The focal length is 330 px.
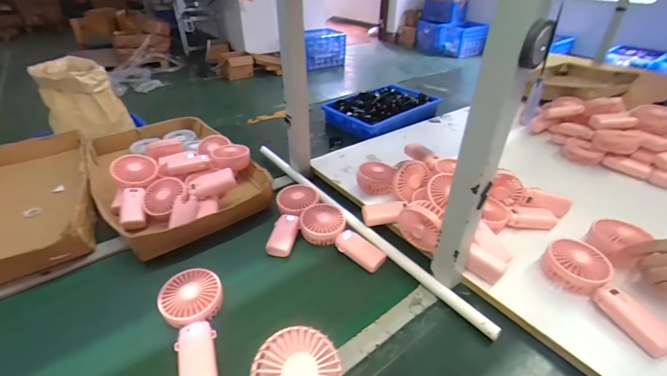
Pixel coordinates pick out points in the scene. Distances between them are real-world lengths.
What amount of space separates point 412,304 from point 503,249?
7.01 inches

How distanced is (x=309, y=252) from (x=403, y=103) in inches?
24.81

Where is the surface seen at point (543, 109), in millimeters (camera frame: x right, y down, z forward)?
(628, -235, 975)

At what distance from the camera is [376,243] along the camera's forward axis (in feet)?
1.986

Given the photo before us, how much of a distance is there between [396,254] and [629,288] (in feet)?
1.188

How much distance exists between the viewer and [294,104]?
71.2 cm

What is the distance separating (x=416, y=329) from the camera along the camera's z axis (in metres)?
0.478

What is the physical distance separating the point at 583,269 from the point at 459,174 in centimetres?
27.9

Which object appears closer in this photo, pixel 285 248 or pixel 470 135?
pixel 470 135

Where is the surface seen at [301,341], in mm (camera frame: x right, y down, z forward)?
(-31, 152, 324)

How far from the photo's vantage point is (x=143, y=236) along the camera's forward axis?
568 mm

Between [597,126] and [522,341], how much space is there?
678 millimetres

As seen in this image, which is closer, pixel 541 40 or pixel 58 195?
pixel 541 40

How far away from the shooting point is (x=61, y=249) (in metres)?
0.569

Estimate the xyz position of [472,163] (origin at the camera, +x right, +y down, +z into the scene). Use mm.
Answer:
(169, -30, 396)

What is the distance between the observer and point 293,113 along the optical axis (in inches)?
28.50

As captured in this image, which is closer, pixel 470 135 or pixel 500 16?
pixel 500 16

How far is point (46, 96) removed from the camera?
162.1 cm

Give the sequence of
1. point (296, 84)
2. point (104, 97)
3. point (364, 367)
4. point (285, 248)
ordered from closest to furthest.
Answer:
point (364, 367) → point (285, 248) → point (296, 84) → point (104, 97)

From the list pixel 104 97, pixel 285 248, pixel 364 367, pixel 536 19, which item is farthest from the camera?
pixel 104 97

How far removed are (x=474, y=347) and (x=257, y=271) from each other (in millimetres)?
375

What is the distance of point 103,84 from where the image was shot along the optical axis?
1587 millimetres

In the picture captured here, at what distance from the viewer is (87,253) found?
60.1cm
